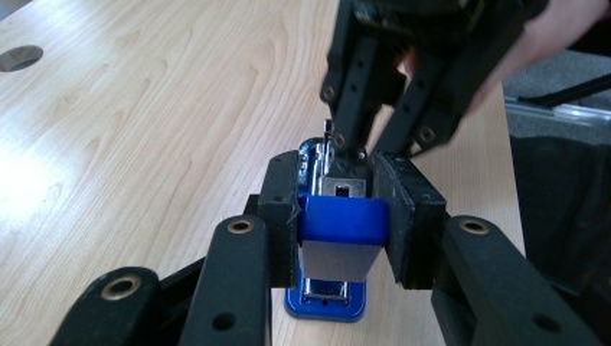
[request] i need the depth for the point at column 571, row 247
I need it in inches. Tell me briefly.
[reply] Looks like 9.5 inches.
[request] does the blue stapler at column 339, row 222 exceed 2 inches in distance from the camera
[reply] Yes.
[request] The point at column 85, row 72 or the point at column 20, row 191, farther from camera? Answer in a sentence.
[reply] The point at column 85, row 72 is the farther one.
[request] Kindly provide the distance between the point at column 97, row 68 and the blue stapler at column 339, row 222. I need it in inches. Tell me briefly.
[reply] Roughly 14.4 inches.
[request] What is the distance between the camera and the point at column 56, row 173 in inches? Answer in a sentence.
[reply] I'd say 9.9 inches.
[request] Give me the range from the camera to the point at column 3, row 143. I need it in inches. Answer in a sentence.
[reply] Its depth is about 10.7 inches.
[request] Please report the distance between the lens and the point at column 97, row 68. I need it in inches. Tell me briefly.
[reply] Somewhere near 13.0 inches.
